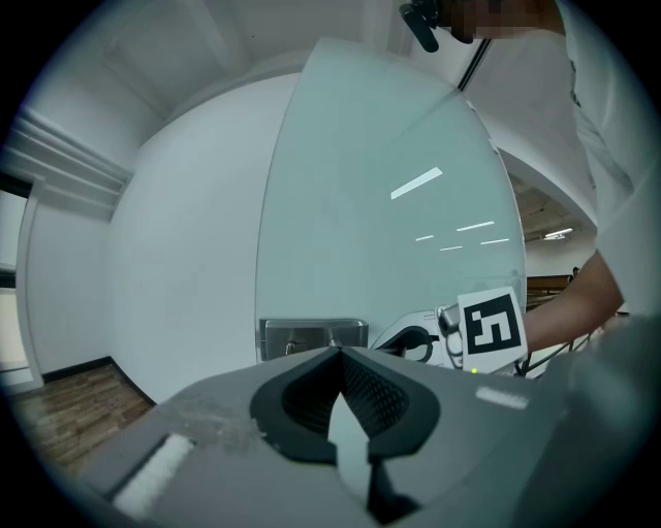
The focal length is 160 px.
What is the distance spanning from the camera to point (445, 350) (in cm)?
15.0

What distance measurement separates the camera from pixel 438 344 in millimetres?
162

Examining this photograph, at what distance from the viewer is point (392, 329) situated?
217 millimetres

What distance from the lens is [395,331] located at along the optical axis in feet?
0.696

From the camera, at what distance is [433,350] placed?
0.549ft

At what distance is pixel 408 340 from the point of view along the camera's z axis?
0.202 meters

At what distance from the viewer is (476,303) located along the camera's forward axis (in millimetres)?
137

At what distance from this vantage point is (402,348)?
0.211 m

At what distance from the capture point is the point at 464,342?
13.4 centimetres
